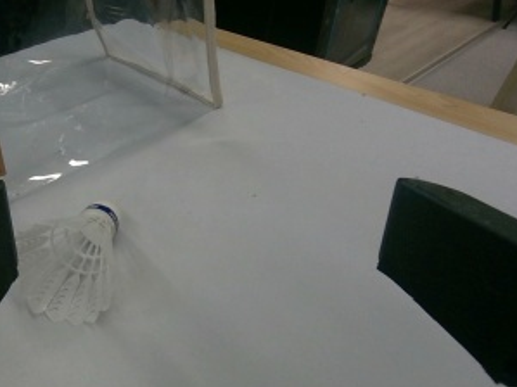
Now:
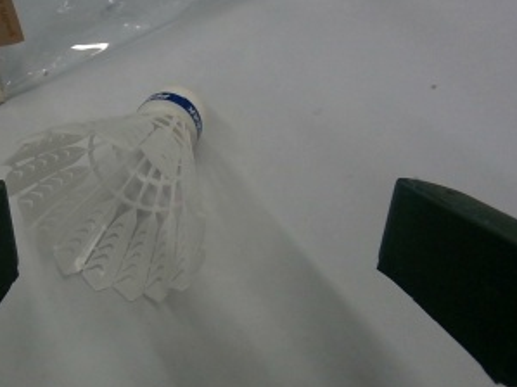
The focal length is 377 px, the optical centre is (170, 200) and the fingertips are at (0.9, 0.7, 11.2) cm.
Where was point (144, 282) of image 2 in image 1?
[84, 315]
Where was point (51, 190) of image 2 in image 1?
[28, 262]
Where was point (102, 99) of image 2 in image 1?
[56, 209]
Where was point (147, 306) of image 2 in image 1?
[86, 328]
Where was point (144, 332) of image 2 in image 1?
[84, 342]
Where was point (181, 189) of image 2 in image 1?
[107, 259]
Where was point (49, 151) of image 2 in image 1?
[29, 237]
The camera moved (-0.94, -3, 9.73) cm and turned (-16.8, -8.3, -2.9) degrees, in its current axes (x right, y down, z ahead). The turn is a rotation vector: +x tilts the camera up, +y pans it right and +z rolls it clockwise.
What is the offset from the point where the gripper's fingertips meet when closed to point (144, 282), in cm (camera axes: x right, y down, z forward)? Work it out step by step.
In image 1: (84, 315)
Lens distortion: small
With the camera's turn undone = (84, 315) rotated by (16.8, 8.3, 2.9) degrees = (140, 197)
Disparity in y = 197 − 282 = -85 px
Pixels from centre = 197 − 200 = -3 px
Depth = (focal length × move down − pixels from centre × move ahead) ÷ disparity = (377 × (-3) − (-3) × 9.73) ÷ (-85) = (-1131 − (-29.19)) ÷ (-85) = -1101.81 ÷ (-85) = 13.0 cm
Right of the camera = (x − centre x) × depth ÷ focal length = (144 − 170) × 13.0 ÷ 377 = -0.9 cm
Down from the camera = (y − centre y) × depth ÷ focal length = (282 − 200) × 13.0 ÷ 377 = 2.8 cm
Offset = (right, down, depth) − fingertips = (-0.9, 2.8, 13.0) − (0.9, 0.7, 11.2) = (-1.8, 2.1, 1.8) cm
Between the fingers? no
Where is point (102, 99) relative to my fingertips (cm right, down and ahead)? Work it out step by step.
In image 1: (56, 209)
Lens distortion: small
With the camera's turn undone = (56, 209) rotated by (16.8, 8.3, 2.9) degrees = (113, 93)
Disparity in x = 113 − 102 = 11 px
Pixels from centre = 113 − 170 = -57 px
Depth = (focal length × move right − pixels from centre × move ahead) ÷ disparity = (377 × (-0.94) − (-57) × 9.73) ÷ 11 = (-354.38 − (-554.61)) ÷ 11 = 200.23 ÷ 11 = 18.2 cm
Right of the camera = (x − centre x) × depth ÷ focal length = (102 − 170) × 18.2 ÷ 377 = -3.3 cm
Down from the camera = (y − centre y) × depth ÷ focal length = (99 − 200) × 18.2 ÷ 377 = -4.9 cm
Offset = (right, down, depth) − fingertips = (-3.3, -4.9, 18.2) − (0.9, 0.7, 11.2) = (-4.2, -5.6, 7.0) cm
Between the fingers? no
